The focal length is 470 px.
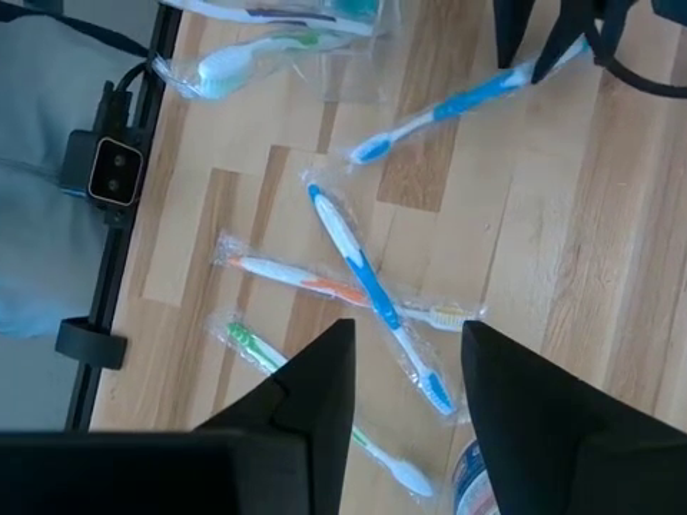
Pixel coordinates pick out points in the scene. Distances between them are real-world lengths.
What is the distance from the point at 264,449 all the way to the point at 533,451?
46mm

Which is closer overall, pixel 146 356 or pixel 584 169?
pixel 584 169

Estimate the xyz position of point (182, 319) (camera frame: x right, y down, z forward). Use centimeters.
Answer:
(-12.3, 4.8, 36.2)

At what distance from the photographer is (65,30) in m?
0.68

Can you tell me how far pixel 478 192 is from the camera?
32.2cm

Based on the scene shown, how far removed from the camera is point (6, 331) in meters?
0.69

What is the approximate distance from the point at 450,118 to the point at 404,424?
22.0cm

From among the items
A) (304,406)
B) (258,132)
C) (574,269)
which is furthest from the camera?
(258,132)

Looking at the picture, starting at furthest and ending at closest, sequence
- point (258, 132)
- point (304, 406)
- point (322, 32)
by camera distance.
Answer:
point (258, 132) → point (322, 32) → point (304, 406)

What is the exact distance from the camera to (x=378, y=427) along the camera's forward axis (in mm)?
329

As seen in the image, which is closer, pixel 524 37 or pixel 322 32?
pixel 322 32

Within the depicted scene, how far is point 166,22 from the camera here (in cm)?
37.6

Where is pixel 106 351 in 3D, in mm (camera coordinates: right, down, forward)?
(-183, 72, 365)

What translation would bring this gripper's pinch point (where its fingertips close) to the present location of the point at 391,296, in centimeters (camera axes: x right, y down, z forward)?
(1.9, 0.9, 22.2)

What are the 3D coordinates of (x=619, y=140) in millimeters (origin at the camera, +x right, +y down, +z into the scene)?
(187, -79, 305)

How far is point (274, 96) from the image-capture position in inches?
14.01

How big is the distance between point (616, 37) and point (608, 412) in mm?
276

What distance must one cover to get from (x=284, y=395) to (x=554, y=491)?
0.04m

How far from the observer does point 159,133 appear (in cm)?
37.4

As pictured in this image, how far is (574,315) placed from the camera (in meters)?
0.31

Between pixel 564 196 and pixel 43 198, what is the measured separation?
65.3 centimetres

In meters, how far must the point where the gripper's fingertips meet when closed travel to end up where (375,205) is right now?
0.23

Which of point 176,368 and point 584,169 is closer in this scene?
point 584,169

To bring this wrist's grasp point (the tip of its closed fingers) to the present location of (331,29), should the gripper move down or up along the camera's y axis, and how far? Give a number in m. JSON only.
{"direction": "up", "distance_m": 0.160}

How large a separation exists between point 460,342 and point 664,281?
0.14m

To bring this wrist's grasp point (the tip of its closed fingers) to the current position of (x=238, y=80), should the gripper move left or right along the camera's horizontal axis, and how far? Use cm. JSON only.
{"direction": "left", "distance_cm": 6.1}

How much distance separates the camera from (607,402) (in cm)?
6.5
